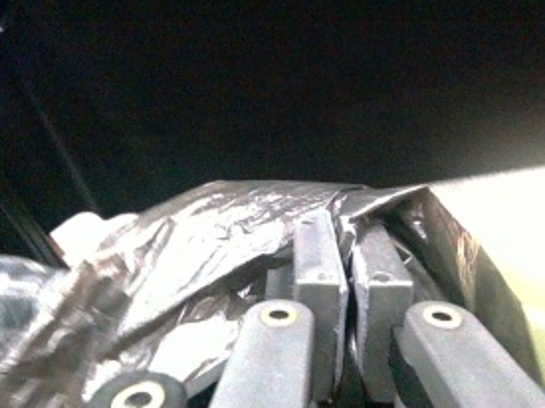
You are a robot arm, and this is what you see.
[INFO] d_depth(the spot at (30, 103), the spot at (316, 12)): 189 mm
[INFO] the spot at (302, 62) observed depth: 1091 mm
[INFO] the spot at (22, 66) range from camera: 1148 mm
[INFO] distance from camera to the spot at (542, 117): 1142 mm
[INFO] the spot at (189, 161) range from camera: 1293 mm
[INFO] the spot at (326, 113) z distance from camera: 1170 mm
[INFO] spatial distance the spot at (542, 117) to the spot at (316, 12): 678 mm
